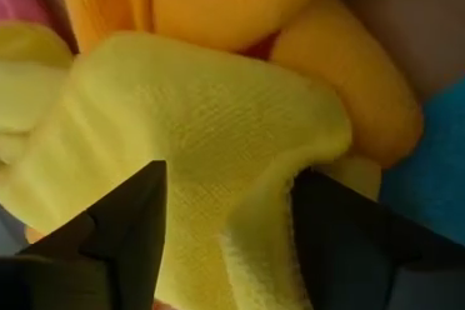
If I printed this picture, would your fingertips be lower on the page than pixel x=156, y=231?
No.
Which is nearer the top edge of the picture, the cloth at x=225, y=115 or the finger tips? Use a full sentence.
The cloth at x=225, y=115 is closer to the top edge than the finger tips.
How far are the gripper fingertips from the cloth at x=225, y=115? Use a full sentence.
Right now, the cloth at x=225, y=115 is 1.8 cm from the gripper tips.
